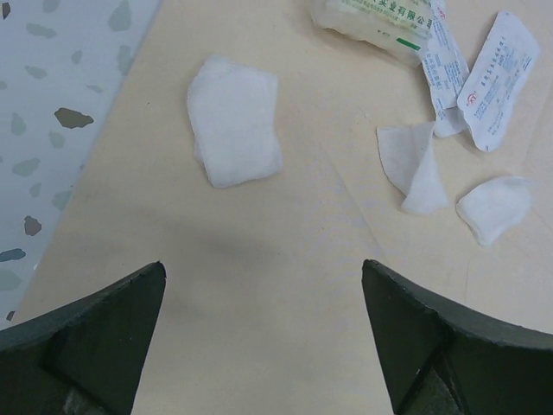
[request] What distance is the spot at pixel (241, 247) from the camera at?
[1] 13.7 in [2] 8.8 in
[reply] 2
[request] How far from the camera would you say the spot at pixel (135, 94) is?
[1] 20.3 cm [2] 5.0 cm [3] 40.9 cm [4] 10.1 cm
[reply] 1
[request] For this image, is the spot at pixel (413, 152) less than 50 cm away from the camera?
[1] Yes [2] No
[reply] 1
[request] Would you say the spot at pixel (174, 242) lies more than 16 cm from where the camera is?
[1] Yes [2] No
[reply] 1
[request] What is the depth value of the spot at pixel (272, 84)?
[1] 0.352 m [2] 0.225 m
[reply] 2
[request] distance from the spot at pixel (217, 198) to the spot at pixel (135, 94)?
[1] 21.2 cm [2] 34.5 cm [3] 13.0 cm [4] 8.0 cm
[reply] 4
